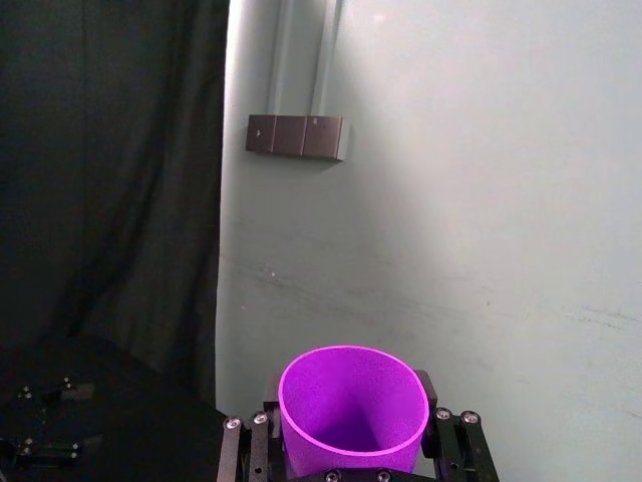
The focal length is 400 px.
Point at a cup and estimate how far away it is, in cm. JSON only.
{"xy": [350, 407], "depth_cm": 16.0}
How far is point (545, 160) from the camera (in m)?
0.655
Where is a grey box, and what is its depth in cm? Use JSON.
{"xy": [296, 136], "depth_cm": 89.1}
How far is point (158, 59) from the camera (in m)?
0.873
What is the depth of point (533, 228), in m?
0.667
